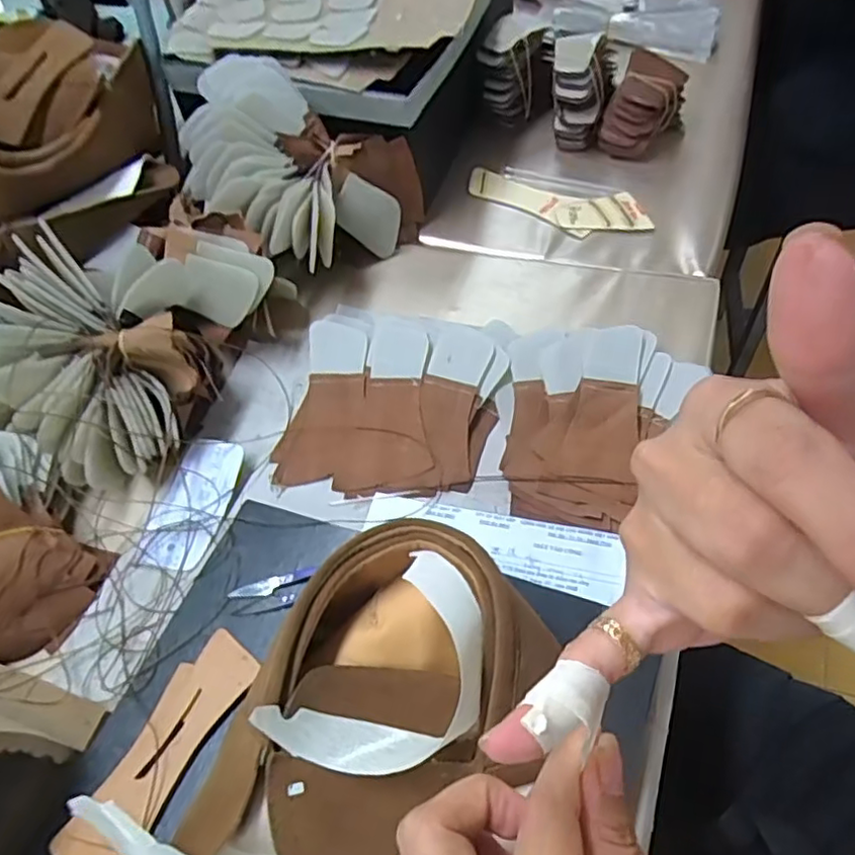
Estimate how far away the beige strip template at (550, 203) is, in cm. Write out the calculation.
Edges: (468, 192), (653, 224)
Actual span ≈ 18.7 cm
Apparent span = √((653 − 468)² + (224 − 192)²) = 188 px
Focal length ≈ 640 px
Distance from the camera = focal length × actual span ÷ apparent span = 640 × 18.7 ÷ 188 = 63.7 cm
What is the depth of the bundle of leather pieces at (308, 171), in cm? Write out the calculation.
Edges: (198, 82), (420, 223)
Actual span ≈ 23.0 cm
Apparent span = √((420 − 198)² + (223 − 82)²) = 263 px
Distance from the camera = focal length × actual span ÷ apparent span = 640 × 23.0 ÷ 263 = 56.0 cm
